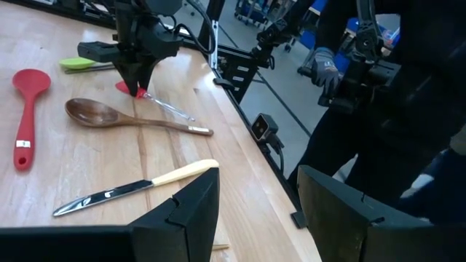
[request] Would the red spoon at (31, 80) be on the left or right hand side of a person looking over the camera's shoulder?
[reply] left
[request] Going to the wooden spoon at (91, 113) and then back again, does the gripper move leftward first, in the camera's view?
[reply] yes
